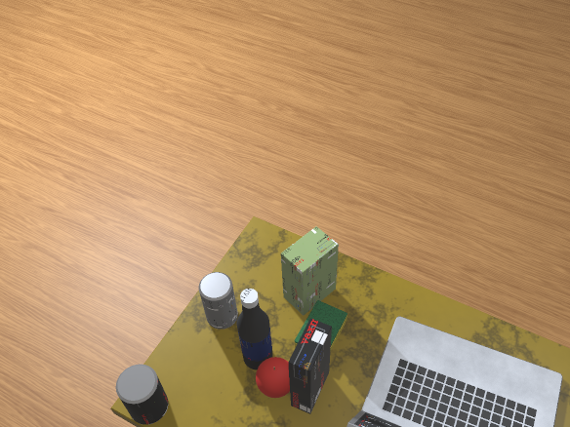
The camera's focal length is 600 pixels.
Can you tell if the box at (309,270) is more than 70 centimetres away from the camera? yes
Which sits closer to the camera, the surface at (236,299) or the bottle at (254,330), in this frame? That would be the bottle at (254,330).
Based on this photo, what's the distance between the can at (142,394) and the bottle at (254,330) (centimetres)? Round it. Best guess: 22 centimetres.
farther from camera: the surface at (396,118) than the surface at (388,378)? yes
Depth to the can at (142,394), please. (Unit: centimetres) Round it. It's roughly 105 centimetres from the lens.
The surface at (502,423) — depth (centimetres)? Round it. It's about 109 centimetres away.
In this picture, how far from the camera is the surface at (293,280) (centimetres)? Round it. That's 119 centimetres.
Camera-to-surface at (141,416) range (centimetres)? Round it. About 109 centimetres.
